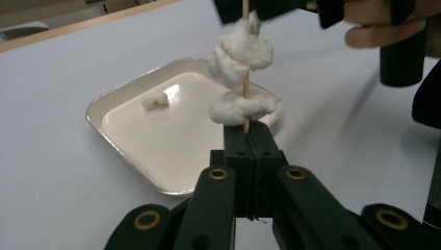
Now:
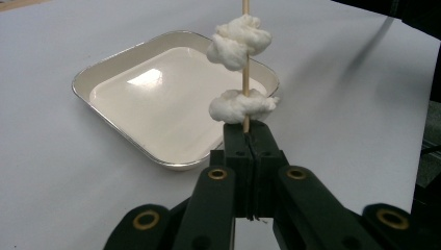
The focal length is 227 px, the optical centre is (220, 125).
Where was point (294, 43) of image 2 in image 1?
[303, 64]
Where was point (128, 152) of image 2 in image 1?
[132, 178]
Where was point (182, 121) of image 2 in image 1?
[186, 147]
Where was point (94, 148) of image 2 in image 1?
[101, 173]
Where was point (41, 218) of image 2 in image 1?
[48, 242]
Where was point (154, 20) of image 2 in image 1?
[166, 46]
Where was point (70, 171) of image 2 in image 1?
[78, 196]
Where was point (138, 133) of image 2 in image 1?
[143, 159]
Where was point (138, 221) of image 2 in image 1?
on the gripper
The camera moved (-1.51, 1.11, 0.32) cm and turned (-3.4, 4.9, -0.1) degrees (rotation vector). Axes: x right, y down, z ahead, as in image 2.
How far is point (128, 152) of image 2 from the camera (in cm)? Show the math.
Match in image 1: (132, 178)
Lens distortion: small
With the camera's turn undone = (132, 178) rotated by (3.4, -4.9, 0.1) degrees = (110, 166)
Shift in x = 110 - 128 = -18 px
Pixels from centre = 110 - 220 = -110 px
Depth = (focal length · move right - pixels from centre · move ahead) / shift = (227 · (-1.51) - (-110) · 0.32) / (-18) = (-342.77 - (-35.2)) / (-18) = -307.57 / (-18) = 17.1 cm
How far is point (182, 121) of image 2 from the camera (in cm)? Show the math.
Match in image 1: (186, 147)
Lens distortion: small
With the camera's turn undone = (186, 147) rotated by (3.4, -4.9, 0.1) degrees = (166, 134)
Shift in x = 166 - 182 = -16 px
Pixels from centre = 166 - 220 = -54 px
Depth = (focal length · move right - pixels from centre · move ahead) / shift = (227 · (-1.51) - (-54) · 0.32) / (-16) = (-342.77 - (-17.28)) / (-16) = -325.49 / (-16) = 20.3 cm
